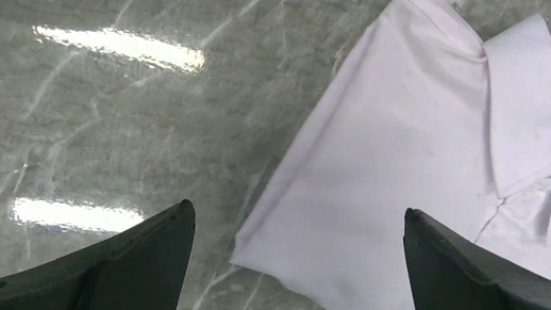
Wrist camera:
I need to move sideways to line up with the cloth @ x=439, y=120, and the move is 3.6 in right.
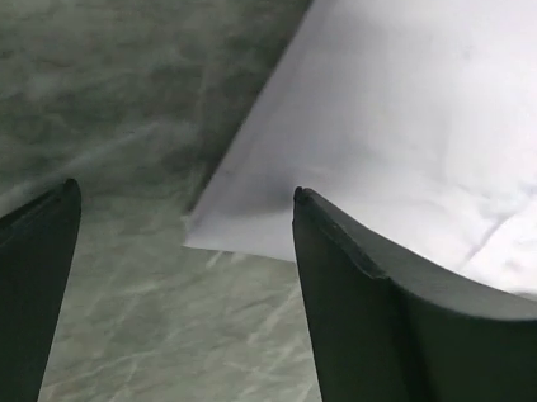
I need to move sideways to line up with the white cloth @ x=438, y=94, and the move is 3.4 in right.
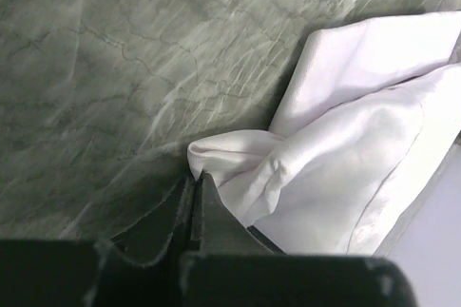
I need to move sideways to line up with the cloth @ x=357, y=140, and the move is 3.0 in right.
